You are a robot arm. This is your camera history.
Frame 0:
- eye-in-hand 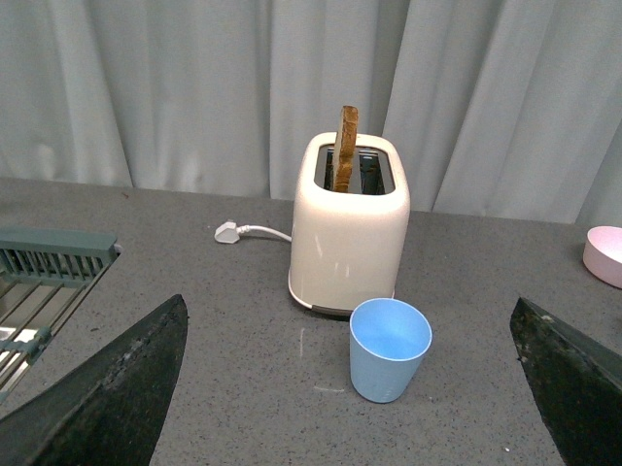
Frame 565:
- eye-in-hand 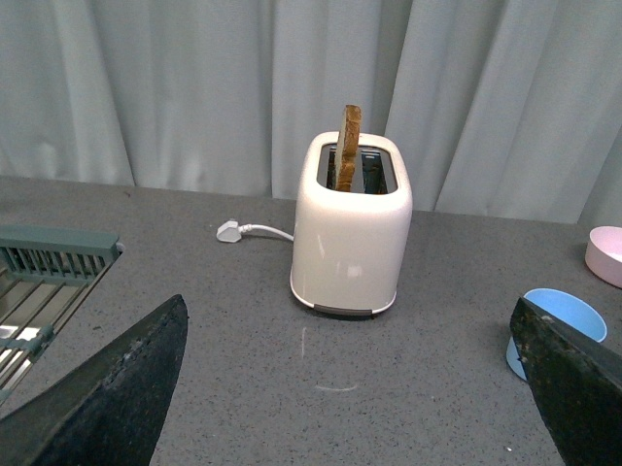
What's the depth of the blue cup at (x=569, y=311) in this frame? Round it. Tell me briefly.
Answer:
Depth: 0.42 metres.
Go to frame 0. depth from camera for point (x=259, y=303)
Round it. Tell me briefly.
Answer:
Roughly 0.50 metres from the viewpoint.
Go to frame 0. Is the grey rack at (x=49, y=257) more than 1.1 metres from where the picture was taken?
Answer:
No
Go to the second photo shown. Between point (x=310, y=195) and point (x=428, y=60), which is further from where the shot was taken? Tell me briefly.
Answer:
It's point (x=428, y=60).
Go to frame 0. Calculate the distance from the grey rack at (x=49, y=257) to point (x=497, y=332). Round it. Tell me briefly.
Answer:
Just about 0.65 metres.
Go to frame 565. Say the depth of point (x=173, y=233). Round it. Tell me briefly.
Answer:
That's 0.62 metres.
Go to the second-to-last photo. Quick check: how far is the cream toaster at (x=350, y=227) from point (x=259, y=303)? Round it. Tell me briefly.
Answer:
Somewhere around 0.17 metres.
